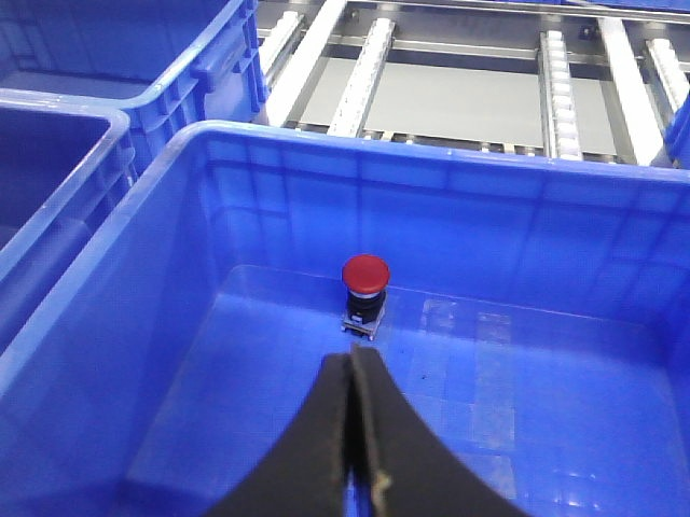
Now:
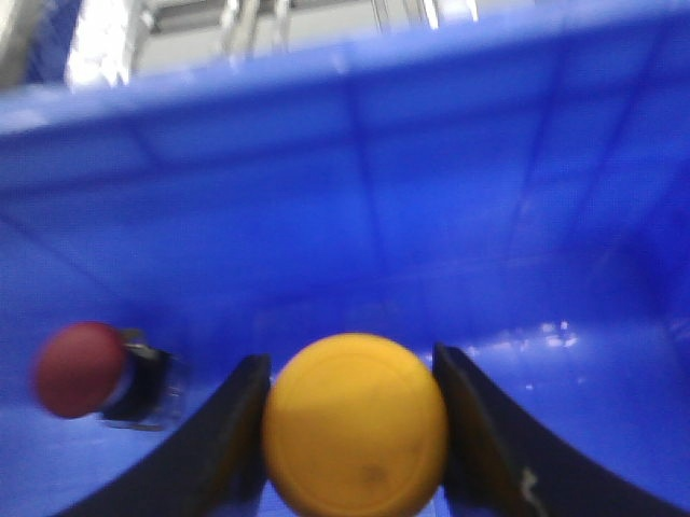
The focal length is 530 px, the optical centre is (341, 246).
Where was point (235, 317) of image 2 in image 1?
[412, 297]
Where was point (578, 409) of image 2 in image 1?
[608, 397]
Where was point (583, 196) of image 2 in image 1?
[634, 277]
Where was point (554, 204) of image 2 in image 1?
[618, 277]
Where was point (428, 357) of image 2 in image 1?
[524, 348]
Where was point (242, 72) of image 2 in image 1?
[501, 161]
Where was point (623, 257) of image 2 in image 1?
[650, 331]
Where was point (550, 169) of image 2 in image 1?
[620, 253]
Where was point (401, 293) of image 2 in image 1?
[513, 313]
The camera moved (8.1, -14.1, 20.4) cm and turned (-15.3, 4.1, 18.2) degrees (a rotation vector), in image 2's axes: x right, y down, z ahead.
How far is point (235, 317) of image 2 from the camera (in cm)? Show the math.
In image 1: (412, 297)
Lens distortion: small
Without the rotation = (412, 297) rotated by (15.3, -4.1, -18.2) degrees = (365, 138)
Parallax in y = 138 - 317 = -179 px
Pixels from centre = 138 - 246 = -108 px
Depth = (focal length * move down - pixels from centre * move ahead) / parallax = (530 * (-14.1) - (-108) * 20.4) / (-179) = (-7473 - (-2203.2)) / (-179) = -5269.8 / (-179) = 29.4 cm
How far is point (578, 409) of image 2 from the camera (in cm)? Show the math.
In image 1: (608, 397)
Lens distortion: small
Without the rotation = (608, 397) rotated by (15.3, -4.1, -18.2) degrees = (568, 172)
Parallax in y = 172 - 409 = -237 px
Pixels from centre = 172 - 246 = -74 px
Depth = (focal length * move down - pixels from centre * move ahead) / parallax = (530 * (-14.1) - (-74) * 20.4) / (-237) = (-7473 - (-1509.6)) / (-237) = -5963.4 / (-237) = 25.2 cm
